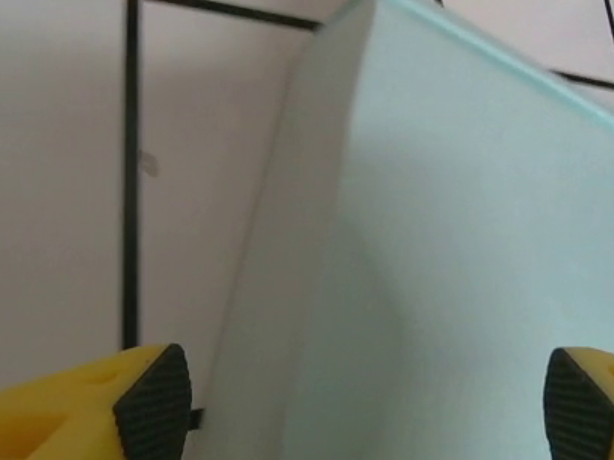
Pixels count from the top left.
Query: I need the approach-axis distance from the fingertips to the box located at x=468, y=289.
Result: Approx. 3 cm.
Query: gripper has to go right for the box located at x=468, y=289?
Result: Yep
